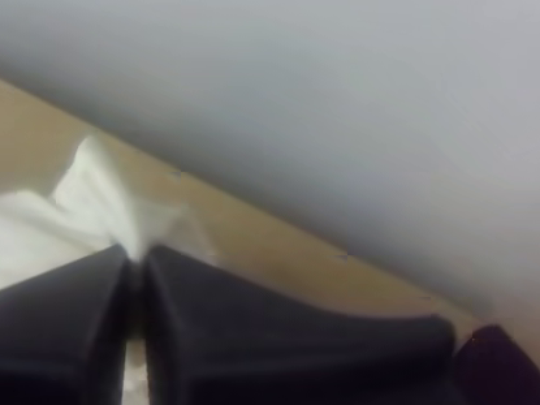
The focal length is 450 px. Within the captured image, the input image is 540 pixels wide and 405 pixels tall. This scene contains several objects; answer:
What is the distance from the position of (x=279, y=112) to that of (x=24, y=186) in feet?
0.695

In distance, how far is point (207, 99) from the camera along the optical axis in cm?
36.1

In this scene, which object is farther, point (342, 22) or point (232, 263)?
point (342, 22)

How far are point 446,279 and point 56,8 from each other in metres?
0.476

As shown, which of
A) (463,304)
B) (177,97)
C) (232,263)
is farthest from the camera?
(463,304)

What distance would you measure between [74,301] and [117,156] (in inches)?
8.65

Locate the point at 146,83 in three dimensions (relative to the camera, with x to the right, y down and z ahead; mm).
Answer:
(-102, -100, 356)

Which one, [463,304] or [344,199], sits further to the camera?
[463,304]

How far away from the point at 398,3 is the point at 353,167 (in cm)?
14.7

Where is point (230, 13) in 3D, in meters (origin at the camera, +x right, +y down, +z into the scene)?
(-0.024, -0.139, 0.310)

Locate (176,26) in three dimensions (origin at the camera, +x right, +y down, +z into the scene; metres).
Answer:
(-0.069, -0.135, 0.321)

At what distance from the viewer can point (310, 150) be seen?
38.2cm

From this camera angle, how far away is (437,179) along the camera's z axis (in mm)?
386

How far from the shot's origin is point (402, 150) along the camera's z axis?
371 millimetres

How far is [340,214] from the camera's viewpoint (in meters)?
0.422

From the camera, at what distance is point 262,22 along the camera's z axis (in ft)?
1.024

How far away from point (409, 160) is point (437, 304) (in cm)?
12.4

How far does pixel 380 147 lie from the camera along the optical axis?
1.221 ft

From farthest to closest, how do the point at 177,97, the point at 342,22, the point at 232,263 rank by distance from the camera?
the point at 177,97 → the point at 342,22 → the point at 232,263

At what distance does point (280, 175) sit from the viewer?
40.1cm

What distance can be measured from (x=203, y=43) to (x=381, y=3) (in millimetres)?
141

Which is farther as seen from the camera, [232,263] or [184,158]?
[184,158]

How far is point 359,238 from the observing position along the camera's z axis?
441 mm
